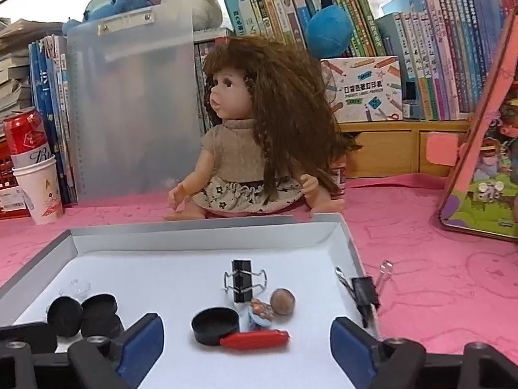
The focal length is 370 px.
Q: A box must be placed so both the red capsule seen at (255, 341) and the pink toy house are to its left in the image. Which one should it sit just beside, the pink toy house or the red capsule seen at (255, 341)?
A: the pink toy house
Q: Would it be false to say the black cap seen at (216, 326) is to the right of the pink toy house from the camera's view?
A: yes
Q: Treated as a south-up map, would the pink toy house lie to the south of the red capsule seen at (255, 341)?
A: yes
Q: To put the shallow grey tray seen at (348, 243) at the image centre by sliding the object itself, should it move right or left?
A: left
